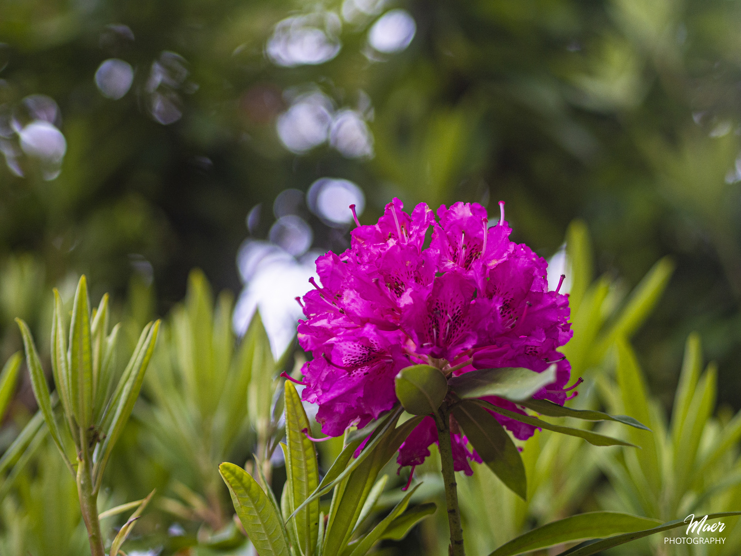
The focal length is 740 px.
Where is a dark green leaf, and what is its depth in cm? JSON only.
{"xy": [557, 428], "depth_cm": 34.3}
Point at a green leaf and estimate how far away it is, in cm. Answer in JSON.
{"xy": [125, 397], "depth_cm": 41.9}
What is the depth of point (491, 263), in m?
0.365
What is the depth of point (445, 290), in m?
0.359
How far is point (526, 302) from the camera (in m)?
0.363
